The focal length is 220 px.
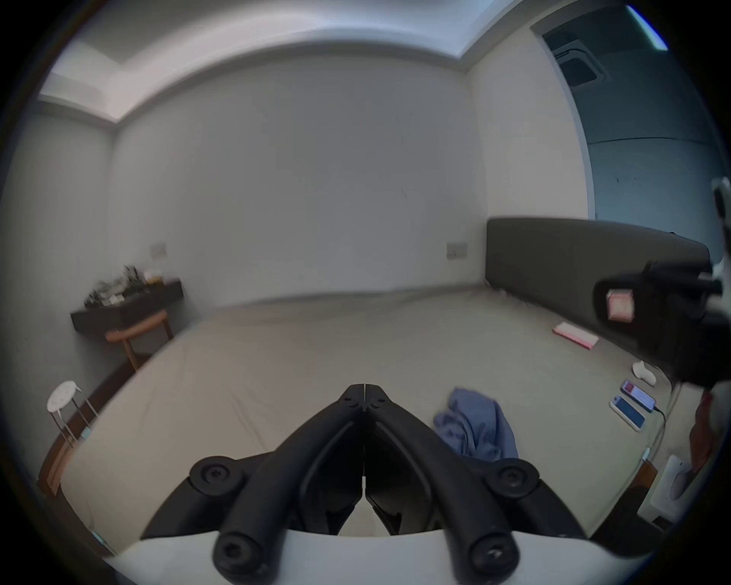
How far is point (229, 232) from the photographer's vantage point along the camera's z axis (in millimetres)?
1180

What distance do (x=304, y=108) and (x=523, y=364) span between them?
69.86 inches

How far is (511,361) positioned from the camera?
23.29 inches

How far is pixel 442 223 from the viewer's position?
1.392m

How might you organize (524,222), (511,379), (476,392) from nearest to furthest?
(476,392)
(511,379)
(524,222)

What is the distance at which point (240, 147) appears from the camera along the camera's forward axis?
3.396ft

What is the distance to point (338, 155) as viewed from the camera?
1169mm

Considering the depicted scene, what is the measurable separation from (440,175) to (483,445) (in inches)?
59.56

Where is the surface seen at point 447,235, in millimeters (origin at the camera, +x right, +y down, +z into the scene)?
(576, -406, 1422)

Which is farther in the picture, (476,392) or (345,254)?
(345,254)

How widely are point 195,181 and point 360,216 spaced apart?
46.53 inches

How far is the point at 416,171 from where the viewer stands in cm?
127.0

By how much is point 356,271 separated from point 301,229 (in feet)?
1.449

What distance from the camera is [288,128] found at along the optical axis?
3.485 feet

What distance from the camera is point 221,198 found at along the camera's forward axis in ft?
3.638

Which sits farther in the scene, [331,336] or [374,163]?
[374,163]

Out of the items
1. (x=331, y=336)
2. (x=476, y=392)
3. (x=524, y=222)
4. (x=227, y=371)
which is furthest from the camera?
(x=524, y=222)

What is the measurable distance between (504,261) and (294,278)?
140.3 centimetres

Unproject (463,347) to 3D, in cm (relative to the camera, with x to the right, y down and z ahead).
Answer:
(35.3, 19.4, 71.7)

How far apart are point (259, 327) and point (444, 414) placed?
2.916 ft

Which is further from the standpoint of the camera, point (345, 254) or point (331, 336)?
point (345, 254)

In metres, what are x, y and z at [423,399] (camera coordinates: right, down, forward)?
(0.147, 0.270, 0.498)

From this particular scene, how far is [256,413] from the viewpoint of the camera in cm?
45.3
